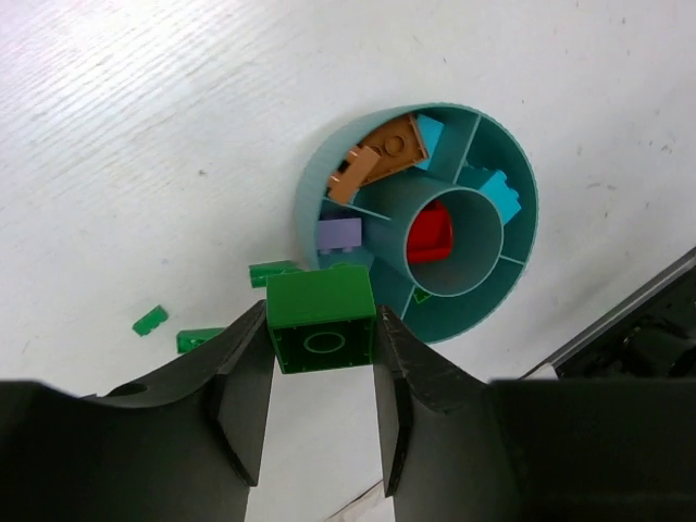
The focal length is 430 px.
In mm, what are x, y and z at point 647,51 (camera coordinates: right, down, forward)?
(270, -188, 371)

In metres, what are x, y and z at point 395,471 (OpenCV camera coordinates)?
(0.011, 0.040, 0.082)

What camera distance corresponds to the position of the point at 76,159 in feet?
0.905

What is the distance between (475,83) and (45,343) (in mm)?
379

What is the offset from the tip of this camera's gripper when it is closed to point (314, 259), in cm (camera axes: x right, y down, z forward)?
(-0.9, -2.0, 9.7)

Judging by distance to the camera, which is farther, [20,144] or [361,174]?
[20,144]

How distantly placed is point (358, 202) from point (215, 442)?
21.9 cm

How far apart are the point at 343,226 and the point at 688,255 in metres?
0.423

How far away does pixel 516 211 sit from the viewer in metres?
0.273

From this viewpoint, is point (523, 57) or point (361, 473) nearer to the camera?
point (523, 57)

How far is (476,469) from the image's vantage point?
4.4 centimetres

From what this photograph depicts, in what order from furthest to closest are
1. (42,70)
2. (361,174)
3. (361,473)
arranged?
(361,473), (42,70), (361,174)

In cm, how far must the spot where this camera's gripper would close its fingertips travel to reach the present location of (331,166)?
10.5

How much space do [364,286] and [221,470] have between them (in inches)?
2.63

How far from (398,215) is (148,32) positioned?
0.197 metres

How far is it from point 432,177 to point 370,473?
1.019ft

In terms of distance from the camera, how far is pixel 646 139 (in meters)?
0.399

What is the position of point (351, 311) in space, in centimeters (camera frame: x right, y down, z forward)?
(0.4, 1.4, 12.7)

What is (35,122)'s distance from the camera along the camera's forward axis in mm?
264

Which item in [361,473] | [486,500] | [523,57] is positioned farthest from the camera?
[361,473]

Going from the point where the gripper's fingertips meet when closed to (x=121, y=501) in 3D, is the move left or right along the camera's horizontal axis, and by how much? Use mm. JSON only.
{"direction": "left", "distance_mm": 21}

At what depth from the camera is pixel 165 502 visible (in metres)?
0.063

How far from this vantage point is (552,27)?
34.0 cm

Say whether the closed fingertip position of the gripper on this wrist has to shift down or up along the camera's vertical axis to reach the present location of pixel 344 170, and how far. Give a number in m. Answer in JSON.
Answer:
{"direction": "up", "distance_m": 0.066}

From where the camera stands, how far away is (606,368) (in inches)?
18.32

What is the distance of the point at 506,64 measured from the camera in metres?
0.339
